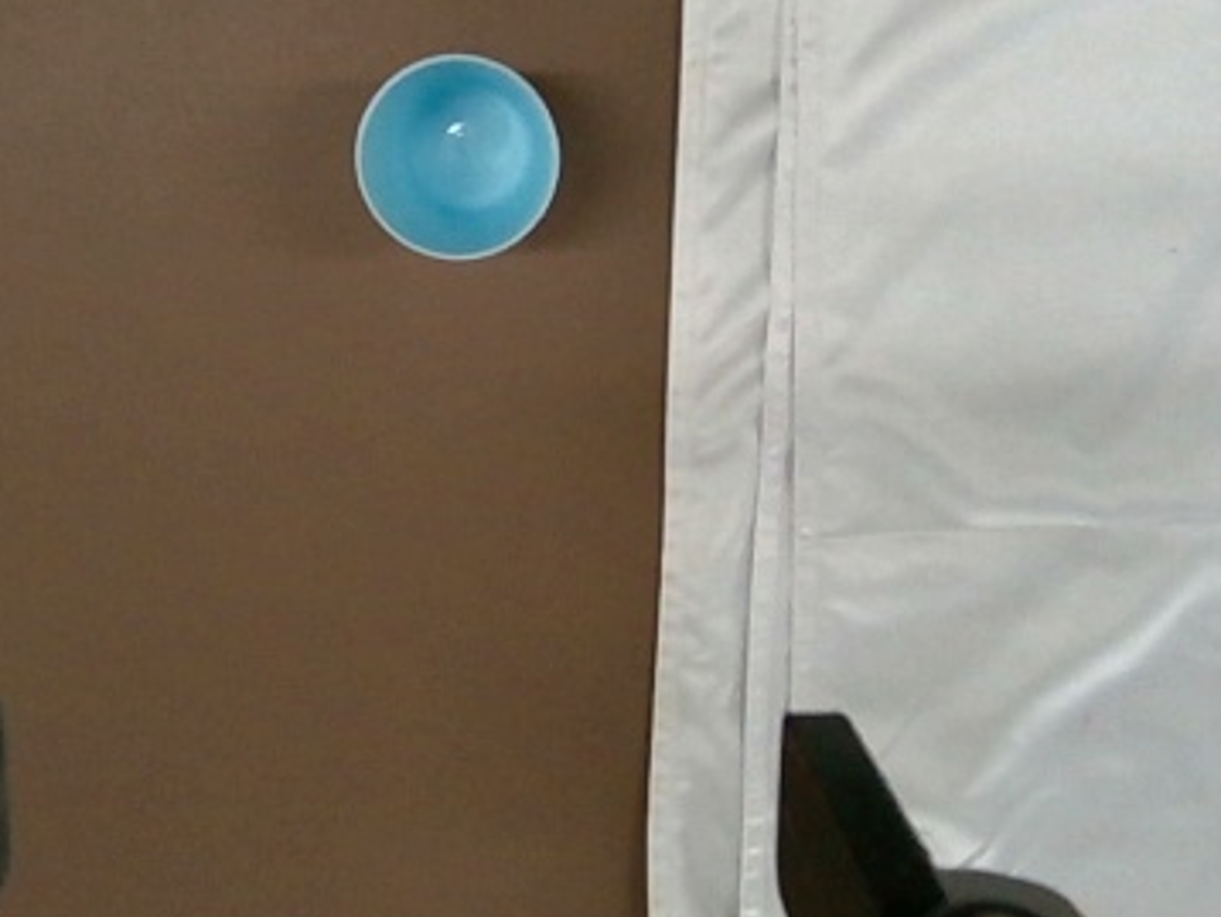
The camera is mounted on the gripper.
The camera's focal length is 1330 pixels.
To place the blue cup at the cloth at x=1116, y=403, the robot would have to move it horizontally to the right in the image.
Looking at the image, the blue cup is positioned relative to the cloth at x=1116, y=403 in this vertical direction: up.
